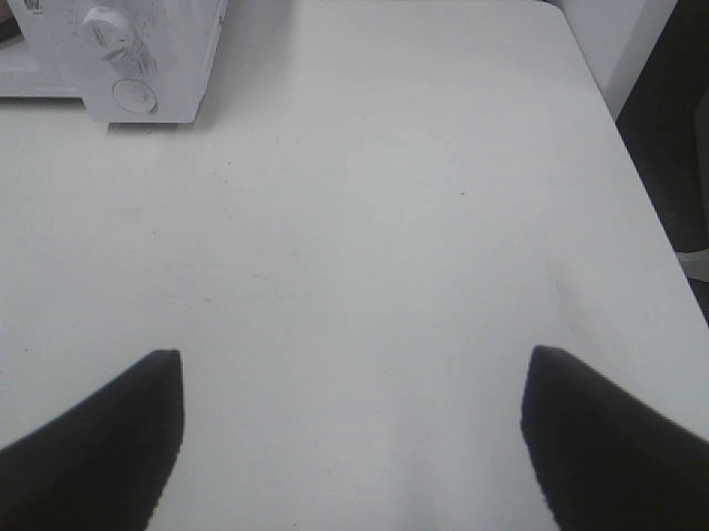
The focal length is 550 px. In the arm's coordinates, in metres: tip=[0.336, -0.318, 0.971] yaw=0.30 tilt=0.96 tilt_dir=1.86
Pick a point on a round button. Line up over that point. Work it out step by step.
Round button: pixel (134, 94)
Where the gripper would land: below the picture
Error right in the picture ≈ -0.178 m
Error up in the picture ≈ 0.332 m
Picture right, in the arm's axes = (cos(yaw), sin(yaw)) = (cos(0.30), sin(0.30)) = (0.955, 0.296)
Picture up, in the arm's axes = (-sin(yaw), cos(yaw)) = (-0.296, 0.955)
Move = error right · picture right + error up · picture up = -0.178 · (0.955, 0.296) + 0.332 · (-0.296, 0.955) = (-0.268, 0.264) m
Goal = tip + move = (0.336, -0.318) + (-0.268, 0.264) = (0.068, -0.054) m
Length of the move = √((-0.268)² + 0.264²) = 0.376 m
Lined up to begin with (within 0.02 m)? 0.376 ≥ 0.02, so no
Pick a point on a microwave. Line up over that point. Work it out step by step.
Microwave: pixel (136, 58)
Where the gripper would land: below the picture
Error right in the picture ≈ -0.166 m
Error up in the picture ≈ 0.335 m
Picture right, in the arm's axes = (cos(yaw), sin(yaw)) = (cos(0.30), sin(0.30)) = (0.955, 0.296)
Picture up, in the arm's axes = (-sin(yaw), cos(yaw)) = (-0.296, 0.955)
Move = error right · picture right + error up · picture up = -0.166 · (0.955, 0.296) + 0.335 · (-0.296, 0.955) = (-0.258, 0.271) m
Goal = tip + move = (0.336, -0.318) + (-0.258, 0.271) = (0.078, -0.047) m
Length of the move = √((-0.258)² + 0.271²) = 0.374 m
Lined up to begin with (within 0.02 m)? 0.374 ≥ 0.02, so no
